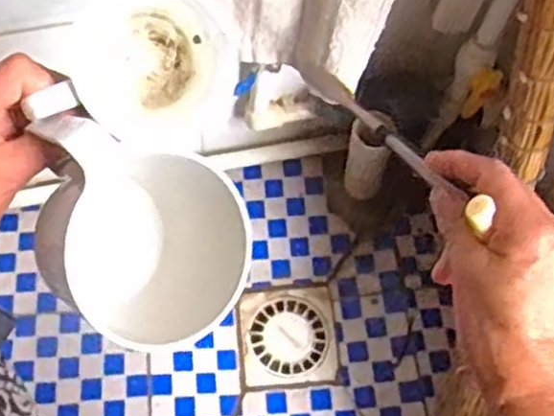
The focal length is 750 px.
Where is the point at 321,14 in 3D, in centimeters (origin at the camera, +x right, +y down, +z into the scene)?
(3.6, -15.6, 59.3)

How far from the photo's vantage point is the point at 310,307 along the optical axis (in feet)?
2.939

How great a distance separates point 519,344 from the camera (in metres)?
0.352

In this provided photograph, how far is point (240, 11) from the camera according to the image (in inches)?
24.74

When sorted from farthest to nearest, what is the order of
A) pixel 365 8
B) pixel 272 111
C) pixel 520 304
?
pixel 272 111 > pixel 365 8 > pixel 520 304

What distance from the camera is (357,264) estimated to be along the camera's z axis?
906mm

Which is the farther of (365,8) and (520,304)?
(365,8)

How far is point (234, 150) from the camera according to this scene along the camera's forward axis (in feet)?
2.989

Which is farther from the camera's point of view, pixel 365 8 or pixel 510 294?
pixel 365 8

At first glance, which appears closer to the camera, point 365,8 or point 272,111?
point 365,8

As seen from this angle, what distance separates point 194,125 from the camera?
34.79 inches

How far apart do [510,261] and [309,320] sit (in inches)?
21.35

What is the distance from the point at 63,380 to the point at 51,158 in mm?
490

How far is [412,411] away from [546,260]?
1.661ft

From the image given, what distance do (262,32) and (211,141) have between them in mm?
268

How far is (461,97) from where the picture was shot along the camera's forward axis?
764 millimetres

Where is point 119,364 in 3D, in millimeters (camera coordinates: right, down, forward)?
(-176, 174, 841)

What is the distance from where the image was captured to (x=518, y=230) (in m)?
0.370

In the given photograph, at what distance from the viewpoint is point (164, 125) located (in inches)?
34.19

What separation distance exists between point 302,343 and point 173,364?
0.151 metres

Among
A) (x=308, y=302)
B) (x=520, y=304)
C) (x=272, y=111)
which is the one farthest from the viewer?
(x=308, y=302)

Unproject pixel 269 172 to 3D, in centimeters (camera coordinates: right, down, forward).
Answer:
(-0.9, -4.5, 92.9)

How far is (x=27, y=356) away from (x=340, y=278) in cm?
36.9
